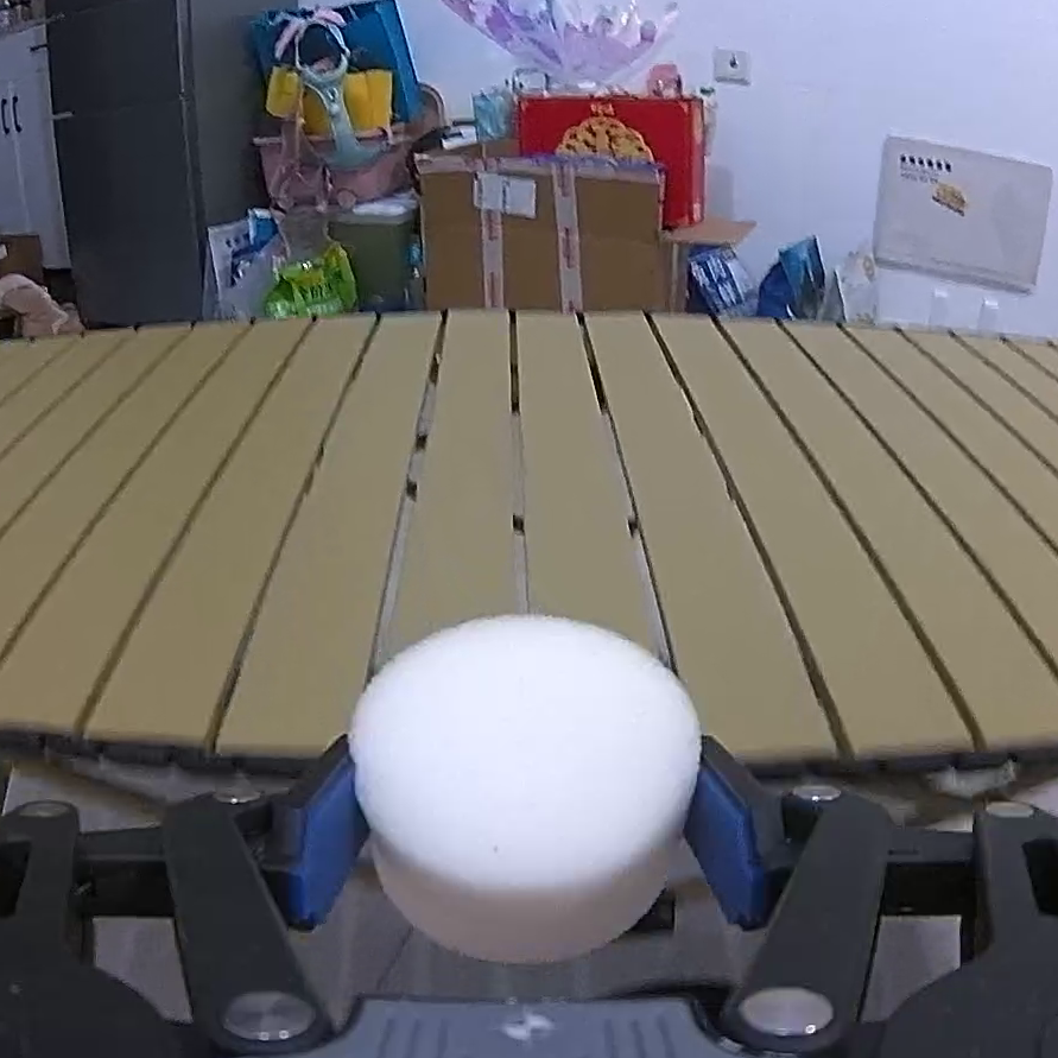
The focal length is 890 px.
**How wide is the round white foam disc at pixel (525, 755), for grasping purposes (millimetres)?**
roughly 50 mm

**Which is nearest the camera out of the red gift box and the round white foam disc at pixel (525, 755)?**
the round white foam disc

